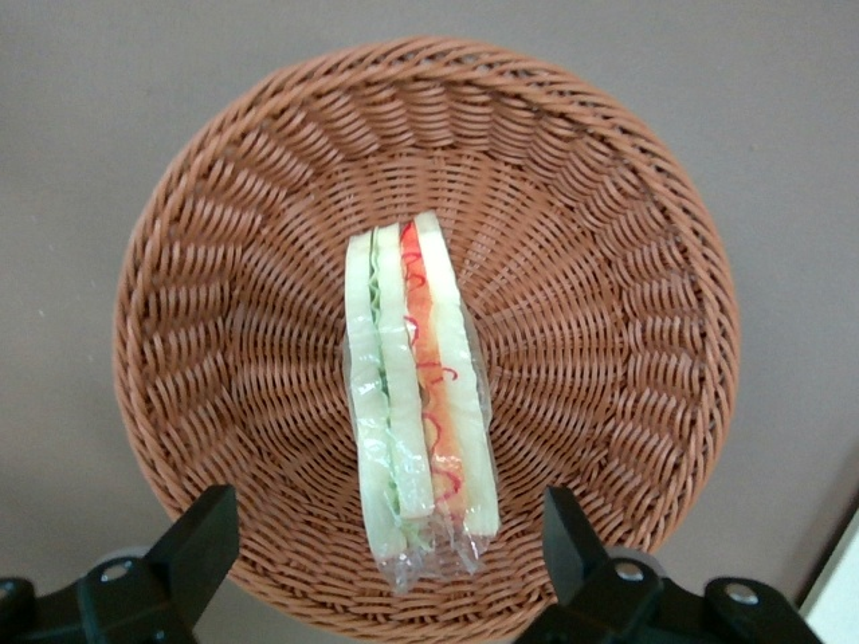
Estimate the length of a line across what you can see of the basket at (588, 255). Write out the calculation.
Actual size ≈ 28.8 cm
Opposite edges: (159, 496), (685, 176)
Size in pixels = √((685 - 159)² + (496 - 176)²) = 616 px
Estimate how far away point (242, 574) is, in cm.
26.2
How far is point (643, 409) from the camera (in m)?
0.273
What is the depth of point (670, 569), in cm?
32.0
